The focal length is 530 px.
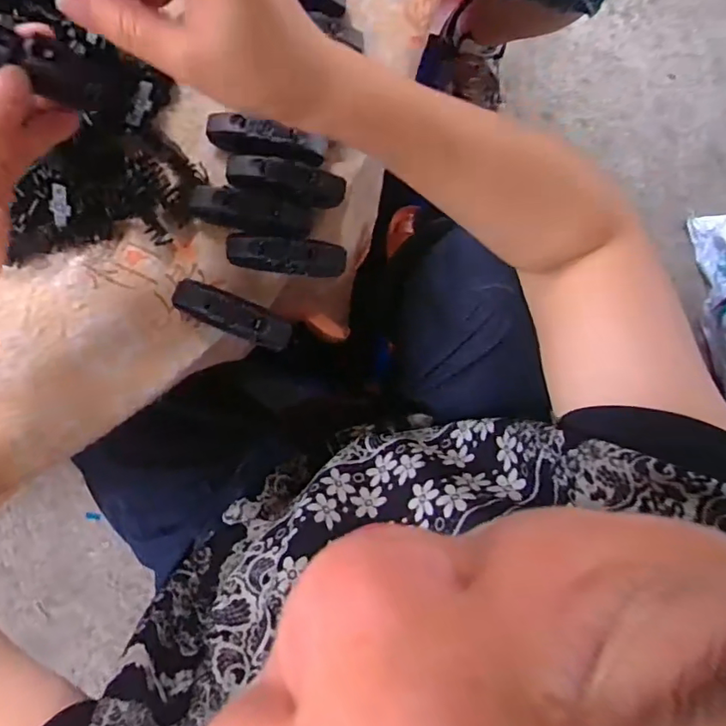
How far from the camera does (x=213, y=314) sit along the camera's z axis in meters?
0.317

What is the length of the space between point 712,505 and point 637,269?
144mm

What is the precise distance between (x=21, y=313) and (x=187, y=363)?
97 millimetres

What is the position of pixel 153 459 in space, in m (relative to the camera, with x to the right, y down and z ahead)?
(-0.211, 0.097, 0.535)

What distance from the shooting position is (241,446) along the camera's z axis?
1.744 ft

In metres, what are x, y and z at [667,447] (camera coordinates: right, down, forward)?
(0.166, 0.046, 0.290)

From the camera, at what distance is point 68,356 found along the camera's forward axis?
31.5 cm

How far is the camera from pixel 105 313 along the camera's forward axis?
0.319 metres

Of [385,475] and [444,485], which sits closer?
[444,485]

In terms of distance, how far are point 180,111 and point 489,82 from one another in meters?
0.537

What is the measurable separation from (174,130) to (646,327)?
312 millimetres

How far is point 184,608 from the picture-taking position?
334mm

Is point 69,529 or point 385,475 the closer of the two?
point 385,475

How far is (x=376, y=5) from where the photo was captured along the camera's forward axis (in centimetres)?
34.3

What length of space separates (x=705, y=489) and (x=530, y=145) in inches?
8.17

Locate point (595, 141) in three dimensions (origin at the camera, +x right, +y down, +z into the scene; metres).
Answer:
(0.459, -0.437, 1.047)

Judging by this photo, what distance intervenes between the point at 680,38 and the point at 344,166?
37.67 inches

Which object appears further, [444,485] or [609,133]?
[609,133]

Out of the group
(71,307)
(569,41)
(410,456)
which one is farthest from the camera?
(569,41)

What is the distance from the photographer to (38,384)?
0.313m

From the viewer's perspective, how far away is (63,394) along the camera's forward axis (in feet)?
1.036

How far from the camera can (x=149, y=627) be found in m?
0.292

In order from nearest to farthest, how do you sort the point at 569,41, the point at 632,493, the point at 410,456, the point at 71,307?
the point at 632,493
the point at 71,307
the point at 410,456
the point at 569,41
